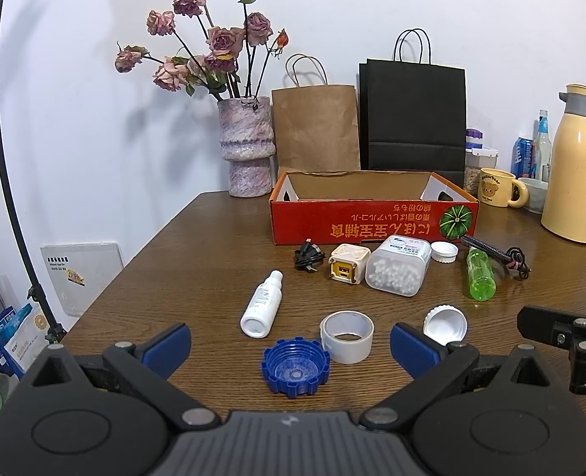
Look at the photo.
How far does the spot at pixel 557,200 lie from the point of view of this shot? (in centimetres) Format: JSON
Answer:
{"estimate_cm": 45.9}
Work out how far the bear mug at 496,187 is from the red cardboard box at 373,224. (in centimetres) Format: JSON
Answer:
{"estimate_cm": 41.7}
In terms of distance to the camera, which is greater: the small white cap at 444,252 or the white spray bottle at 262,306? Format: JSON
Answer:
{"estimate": "small white cap"}
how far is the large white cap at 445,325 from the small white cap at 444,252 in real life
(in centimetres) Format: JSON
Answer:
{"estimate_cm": 17.3}
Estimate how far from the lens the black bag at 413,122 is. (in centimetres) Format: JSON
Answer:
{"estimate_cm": 66.6}
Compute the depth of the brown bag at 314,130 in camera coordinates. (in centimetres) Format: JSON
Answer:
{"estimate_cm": 73.2}
